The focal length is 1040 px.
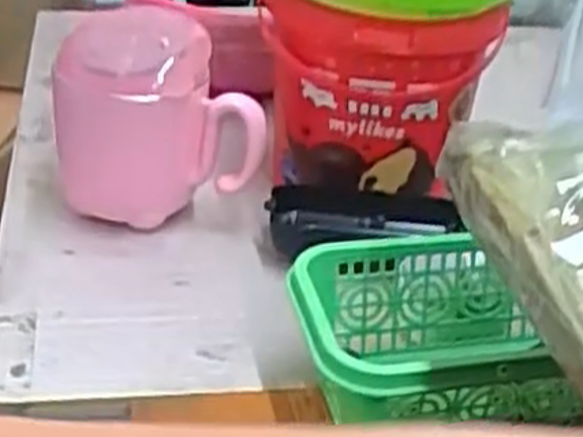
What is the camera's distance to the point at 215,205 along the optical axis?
0.567 metres

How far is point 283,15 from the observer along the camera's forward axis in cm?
52.6

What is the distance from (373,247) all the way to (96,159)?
18.6 centimetres

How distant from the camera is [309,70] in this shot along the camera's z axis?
0.538m

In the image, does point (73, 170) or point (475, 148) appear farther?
point (73, 170)

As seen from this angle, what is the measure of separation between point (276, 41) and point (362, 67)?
5.6 centimetres

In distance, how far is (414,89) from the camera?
53.2cm

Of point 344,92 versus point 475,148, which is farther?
point 344,92

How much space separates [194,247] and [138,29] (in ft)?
0.376

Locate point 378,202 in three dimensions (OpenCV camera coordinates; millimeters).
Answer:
(48, -9, 568)

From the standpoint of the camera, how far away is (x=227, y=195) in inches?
22.26

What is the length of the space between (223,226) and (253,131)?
58 mm

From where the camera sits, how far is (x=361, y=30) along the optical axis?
506 mm

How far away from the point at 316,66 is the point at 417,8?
6.1 cm

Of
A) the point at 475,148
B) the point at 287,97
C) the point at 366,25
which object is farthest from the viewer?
the point at 287,97

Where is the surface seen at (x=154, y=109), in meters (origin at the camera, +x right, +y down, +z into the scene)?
(-0.067, -0.054, 0.519)

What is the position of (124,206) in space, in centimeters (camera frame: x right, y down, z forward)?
(-9.1, -0.6, 57.7)

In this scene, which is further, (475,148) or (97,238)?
(97,238)

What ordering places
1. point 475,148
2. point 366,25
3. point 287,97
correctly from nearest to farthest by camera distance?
point 475,148 → point 366,25 → point 287,97

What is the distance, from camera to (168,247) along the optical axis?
54.5 centimetres

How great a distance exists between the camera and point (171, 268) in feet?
1.732

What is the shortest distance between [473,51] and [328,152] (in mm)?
94

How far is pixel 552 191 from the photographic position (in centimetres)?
32.6
